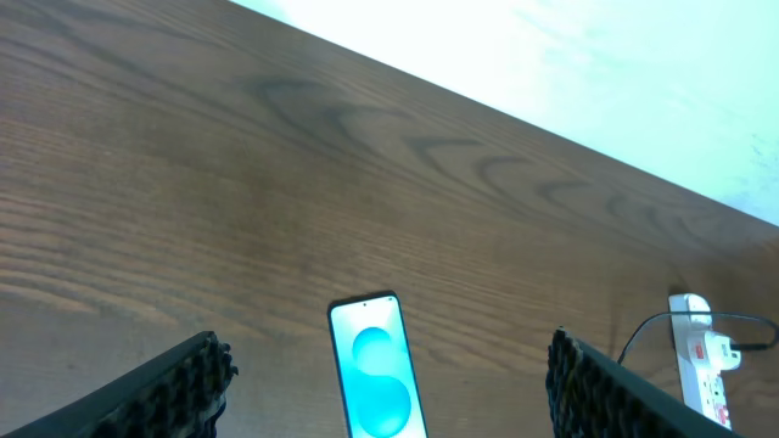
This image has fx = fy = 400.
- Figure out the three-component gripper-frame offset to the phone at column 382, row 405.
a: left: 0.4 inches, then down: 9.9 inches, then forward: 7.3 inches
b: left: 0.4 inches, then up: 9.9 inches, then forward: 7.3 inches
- a: left: 0.4 inches, then down: 9.9 inches, then forward: 7.3 inches
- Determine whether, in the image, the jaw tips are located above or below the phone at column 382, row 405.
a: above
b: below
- a: above
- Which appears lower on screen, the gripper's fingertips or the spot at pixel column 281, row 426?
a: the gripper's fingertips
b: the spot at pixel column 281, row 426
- b: the spot at pixel column 281, row 426
